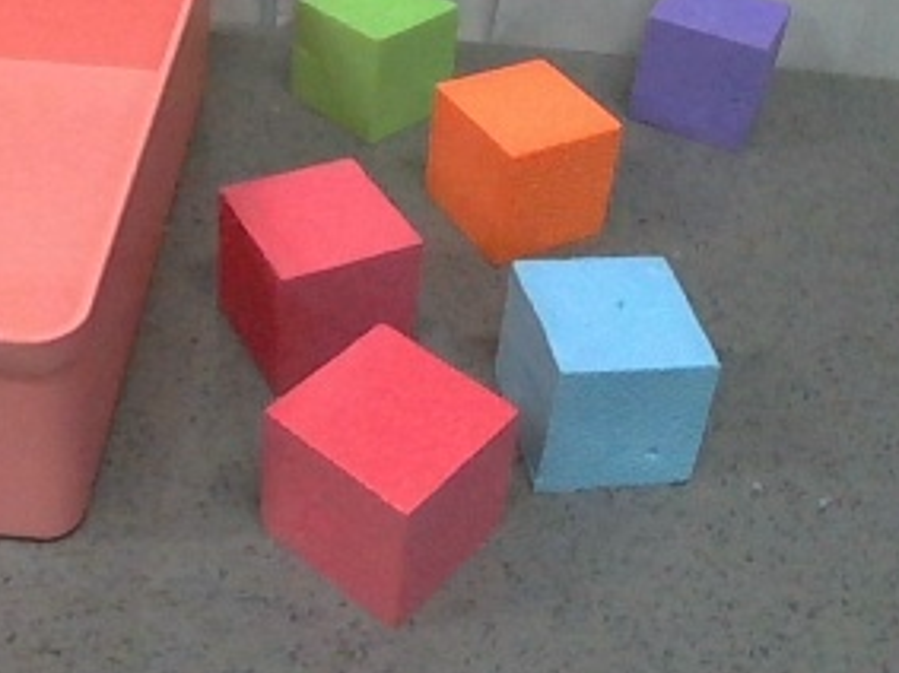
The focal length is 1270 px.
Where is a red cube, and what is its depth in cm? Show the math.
Location: (389, 446)
Edges: (309, 560), (459, 371)
Size in the image = √((459 - 309)² + (560 - 371)²) = 241 px
Actual size ≈ 7.9 cm
Depth = focal length × actual size / size in the image = 1270 × 7.9 / 241 = 41.6 cm
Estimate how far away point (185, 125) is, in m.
0.596
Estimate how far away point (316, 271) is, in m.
0.463
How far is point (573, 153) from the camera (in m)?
0.548
